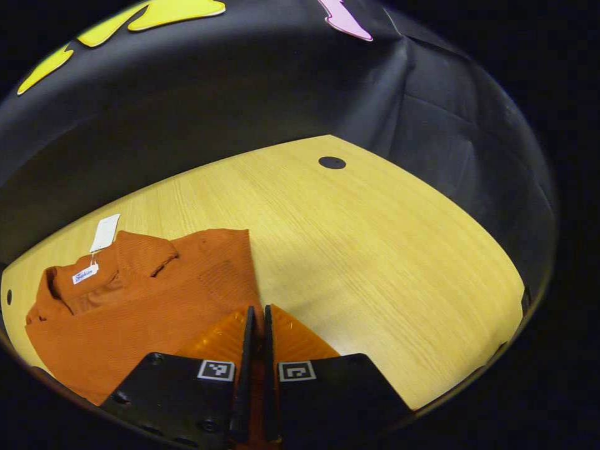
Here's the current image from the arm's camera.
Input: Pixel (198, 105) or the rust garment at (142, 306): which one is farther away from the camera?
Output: Pixel (198, 105) is further away.
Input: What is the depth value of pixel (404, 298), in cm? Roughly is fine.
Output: Roughly 19 centimetres from the viewpoint.
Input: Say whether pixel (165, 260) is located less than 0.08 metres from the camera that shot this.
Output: No
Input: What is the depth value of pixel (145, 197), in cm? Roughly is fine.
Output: Pixel (145, 197) sits about 28 centimetres away.
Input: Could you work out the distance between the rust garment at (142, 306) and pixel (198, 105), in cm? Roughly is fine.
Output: My estimate is 34 centimetres.
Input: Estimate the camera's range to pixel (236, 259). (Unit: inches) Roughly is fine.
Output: Pixel (236, 259) sits about 8 inches away.
